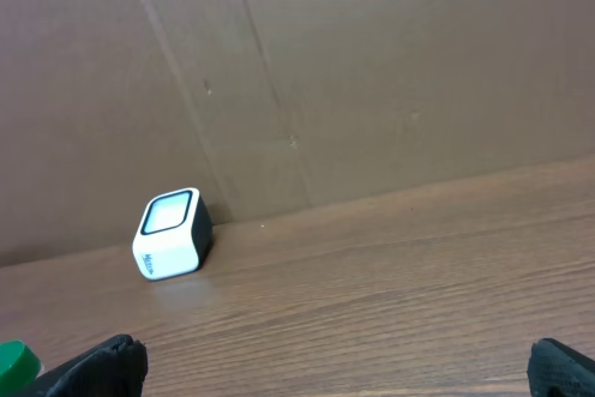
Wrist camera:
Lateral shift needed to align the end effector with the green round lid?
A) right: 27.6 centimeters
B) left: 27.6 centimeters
B
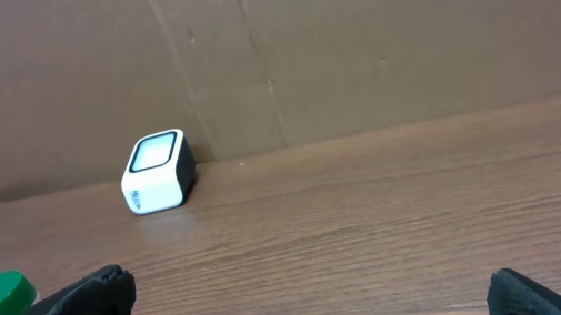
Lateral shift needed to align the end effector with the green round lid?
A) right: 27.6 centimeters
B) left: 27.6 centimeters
B
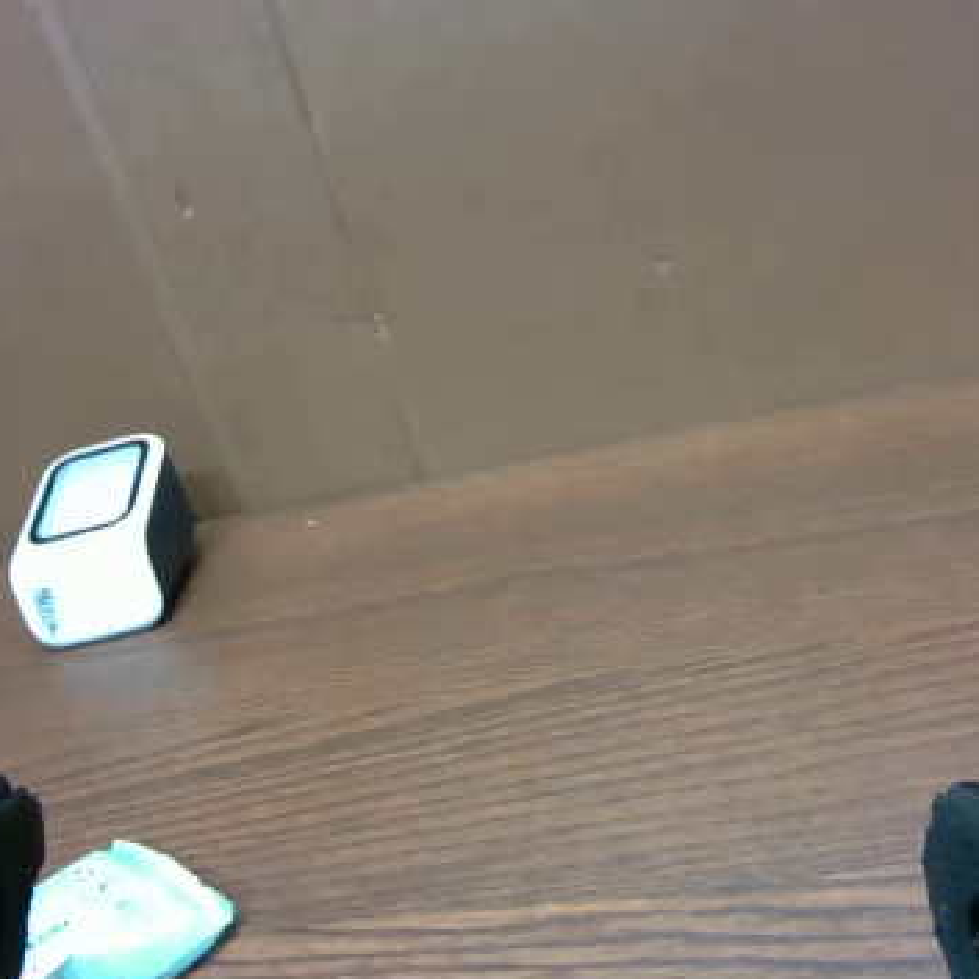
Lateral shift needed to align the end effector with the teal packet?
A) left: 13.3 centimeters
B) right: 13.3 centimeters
A
